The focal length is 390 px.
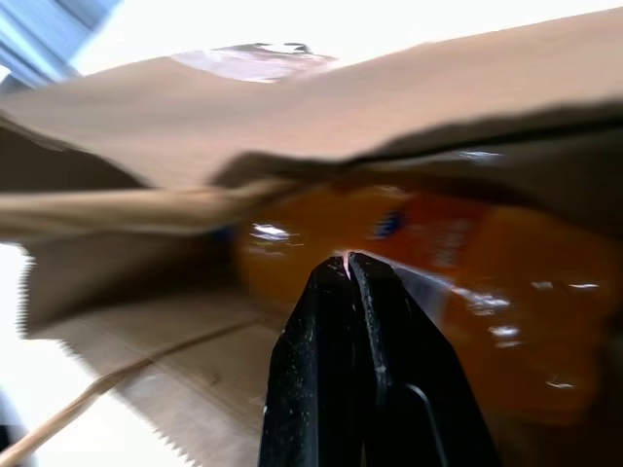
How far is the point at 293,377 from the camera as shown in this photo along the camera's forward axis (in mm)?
62

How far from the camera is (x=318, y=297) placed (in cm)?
7.2

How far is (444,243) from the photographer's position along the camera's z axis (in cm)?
10.5

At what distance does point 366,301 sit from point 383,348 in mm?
11

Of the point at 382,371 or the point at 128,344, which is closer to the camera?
the point at 382,371

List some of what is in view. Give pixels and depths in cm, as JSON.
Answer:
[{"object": "orange drink bottle", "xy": [467, 263], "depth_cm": 10.1}]

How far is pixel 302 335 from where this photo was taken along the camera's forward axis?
0.07m

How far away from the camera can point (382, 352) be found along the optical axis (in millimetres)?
62

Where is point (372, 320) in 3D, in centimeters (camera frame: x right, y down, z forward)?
(1.2, 1.5, 6.7)

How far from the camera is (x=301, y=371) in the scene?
0.06 meters

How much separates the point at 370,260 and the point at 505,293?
3.8 centimetres

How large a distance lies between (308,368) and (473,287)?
0.06 metres

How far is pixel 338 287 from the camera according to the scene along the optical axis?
0.07 metres

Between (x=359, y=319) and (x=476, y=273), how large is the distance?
4.6 cm

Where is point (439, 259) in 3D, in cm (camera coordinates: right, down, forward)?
(3.6, 0.7, 10.4)

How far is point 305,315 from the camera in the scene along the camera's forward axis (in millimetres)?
71
